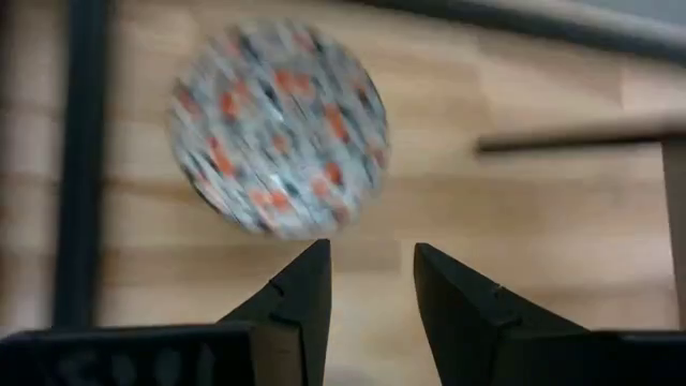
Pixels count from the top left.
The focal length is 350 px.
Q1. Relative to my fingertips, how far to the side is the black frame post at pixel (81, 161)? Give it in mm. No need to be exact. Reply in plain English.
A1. Probably 169 mm to the left.

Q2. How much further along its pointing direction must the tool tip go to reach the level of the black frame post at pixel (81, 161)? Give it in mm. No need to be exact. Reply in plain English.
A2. 104 mm forward.

